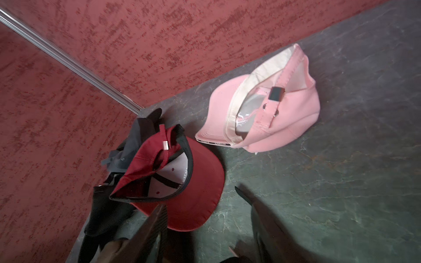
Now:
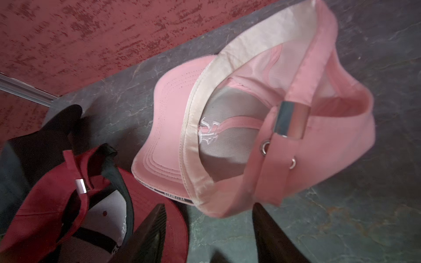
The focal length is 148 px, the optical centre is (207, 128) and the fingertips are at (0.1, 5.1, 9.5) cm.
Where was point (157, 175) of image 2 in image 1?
[209, 138]
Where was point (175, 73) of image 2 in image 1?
[225, 86]
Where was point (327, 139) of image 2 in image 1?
[292, 101]
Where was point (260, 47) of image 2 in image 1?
[275, 68]
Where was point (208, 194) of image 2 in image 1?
[238, 141]
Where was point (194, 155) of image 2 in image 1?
[232, 131]
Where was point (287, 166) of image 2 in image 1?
[273, 113]
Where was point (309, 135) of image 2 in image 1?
[284, 100]
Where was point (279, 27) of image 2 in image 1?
[285, 57]
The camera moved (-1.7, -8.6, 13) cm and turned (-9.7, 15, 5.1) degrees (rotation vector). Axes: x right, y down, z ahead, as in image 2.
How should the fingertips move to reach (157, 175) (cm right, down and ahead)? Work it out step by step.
Match in image 1: (209, 138)
Lens distortion: small
With the camera's turn undone = (209, 138) rotated by (9.7, -15, -5.1) degrees = (169, 114)
Shift in y = 114 - 175 = -61 px
Pixels from centre = 114 - 128 = -14 px
Depth = (focal length * move down - pixels from centre * move ahead) / shift = (148 * (-8.6) - (-14) * 13) / (-61) = (-1272.8 - (-182)) / (-61) = -1090.8 / (-61) = 17.9 cm
Right of the camera ≈ -6.2 cm
Down from the camera ≈ 5.3 cm
Offset = (right, down, depth) - fingertips = (-6.2, 5.3, 17.9) - (0.1, 5.1, 9.5) = (-6.3, 0.2, 8.4) cm
If I closed now, would that point be between the fingertips? no
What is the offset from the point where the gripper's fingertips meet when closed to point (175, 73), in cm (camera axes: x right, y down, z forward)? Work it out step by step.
Match in image 1: (225, 86)
Lens distortion: small
With the camera's turn undone = (225, 86) rotated by (9.7, -15, -5.1) degrees = (181, 57)
Shift in y = 57 - 73 = -16 px
Pixels from centre = 57 - 128 = -71 px
Depth = (focal length * move down - pixels from centre * move ahead) / shift = (148 * (-8.6) - (-71) * 13) / (-16) = (-1272.8 - (-923)) / (-16) = -349.8 / (-16) = 21.9 cm
Right of the camera ≈ -4.7 cm
Down from the camera ≈ -7.6 cm
Offset = (right, down, depth) - fingertips = (-4.7, -7.6, 21.9) - (0.1, 5.1, 9.5) = (-4.8, -12.7, 12.4) cm
If I closed now, would that point be between the fingertips? no
